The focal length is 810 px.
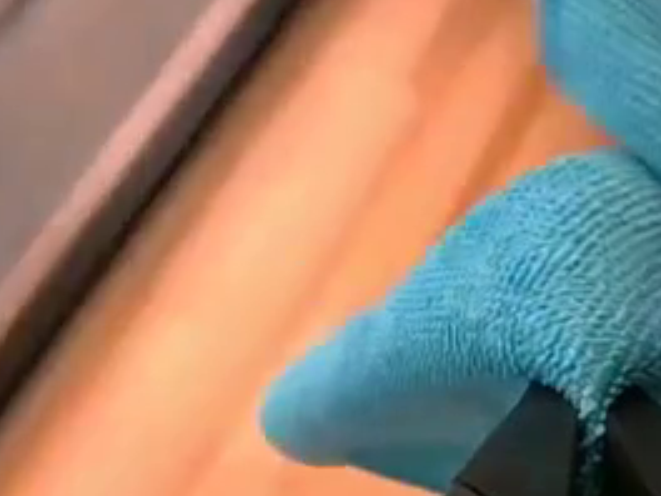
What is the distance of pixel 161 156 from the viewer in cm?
41.7

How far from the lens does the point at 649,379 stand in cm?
9.4

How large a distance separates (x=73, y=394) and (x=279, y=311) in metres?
0.10

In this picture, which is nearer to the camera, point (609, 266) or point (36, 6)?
point (609, 266)

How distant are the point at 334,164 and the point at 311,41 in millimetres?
74

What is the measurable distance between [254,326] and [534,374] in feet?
0.92

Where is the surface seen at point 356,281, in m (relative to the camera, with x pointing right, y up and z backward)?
(0.013, -0.015, -0.363)

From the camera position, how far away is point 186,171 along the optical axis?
41.8 cm

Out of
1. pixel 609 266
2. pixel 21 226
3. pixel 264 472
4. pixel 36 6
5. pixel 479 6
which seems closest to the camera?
pixel 609 266

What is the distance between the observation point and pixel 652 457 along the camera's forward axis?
0.07 meters

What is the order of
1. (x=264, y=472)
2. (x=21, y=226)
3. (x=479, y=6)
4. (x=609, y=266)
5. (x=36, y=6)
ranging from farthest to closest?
(x=36, y=6) > (x=21, y=226) > (x=479, y=6) > (x=264, y=472) > (x=609, y=266)

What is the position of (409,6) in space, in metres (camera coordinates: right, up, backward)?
(0.041, 0.121, -0.414)

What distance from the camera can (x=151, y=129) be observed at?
16.51 inches

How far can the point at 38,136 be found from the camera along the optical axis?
1.70 m

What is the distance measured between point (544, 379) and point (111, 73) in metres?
1.71

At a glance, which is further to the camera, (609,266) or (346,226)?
(346,226)

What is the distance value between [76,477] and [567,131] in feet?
0.85

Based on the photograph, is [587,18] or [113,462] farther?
[113,462]

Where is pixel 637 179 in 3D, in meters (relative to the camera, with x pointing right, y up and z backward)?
(0.043, 0.010, -0.108)

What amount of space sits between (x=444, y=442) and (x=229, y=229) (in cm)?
28.5

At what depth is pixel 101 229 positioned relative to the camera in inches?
16.06

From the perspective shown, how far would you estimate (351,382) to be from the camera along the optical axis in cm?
12.5

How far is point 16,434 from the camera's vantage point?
388mm
